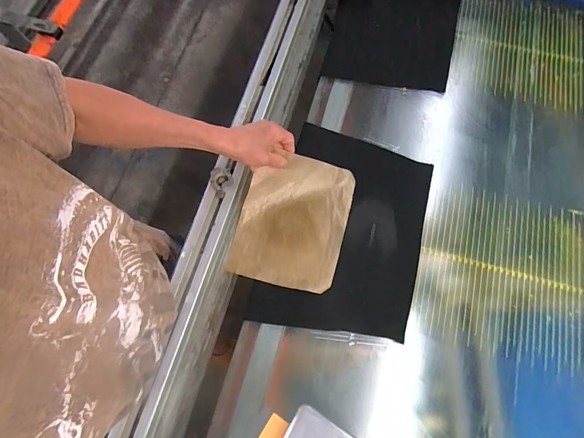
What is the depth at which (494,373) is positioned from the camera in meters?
0.510

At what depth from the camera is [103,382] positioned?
0.304m

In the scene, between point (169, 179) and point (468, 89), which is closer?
point (468, 89)

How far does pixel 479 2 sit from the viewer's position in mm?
834

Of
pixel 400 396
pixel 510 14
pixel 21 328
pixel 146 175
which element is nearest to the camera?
pixel 21 328

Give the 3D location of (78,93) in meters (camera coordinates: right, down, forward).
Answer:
(-0.254, -0.149, 0.387)

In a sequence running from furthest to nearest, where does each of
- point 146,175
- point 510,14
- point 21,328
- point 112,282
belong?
point 146,175
point 510,14
point 112,282
point 21,328

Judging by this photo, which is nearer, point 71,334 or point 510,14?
point 71,334

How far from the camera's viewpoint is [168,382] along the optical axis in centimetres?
49.0

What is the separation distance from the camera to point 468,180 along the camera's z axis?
619 mm

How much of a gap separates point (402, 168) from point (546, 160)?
303 millimetres

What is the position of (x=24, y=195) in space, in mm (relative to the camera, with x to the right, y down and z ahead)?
(-190, -17, 232)

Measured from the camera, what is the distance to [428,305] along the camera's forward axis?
54.4 centimetres

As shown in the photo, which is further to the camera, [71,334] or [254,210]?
[254,210]

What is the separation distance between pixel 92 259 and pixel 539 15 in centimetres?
108.5

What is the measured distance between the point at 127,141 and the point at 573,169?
0.803 m

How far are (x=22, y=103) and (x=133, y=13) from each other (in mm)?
1883

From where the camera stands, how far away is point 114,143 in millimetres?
428

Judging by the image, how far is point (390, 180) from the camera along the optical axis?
0.616m

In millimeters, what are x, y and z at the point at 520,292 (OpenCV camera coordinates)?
(385, 125, 550)

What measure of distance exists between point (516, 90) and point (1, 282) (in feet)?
3.005

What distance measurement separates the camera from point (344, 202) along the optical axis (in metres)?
0.585

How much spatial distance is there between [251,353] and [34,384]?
33.3 cm
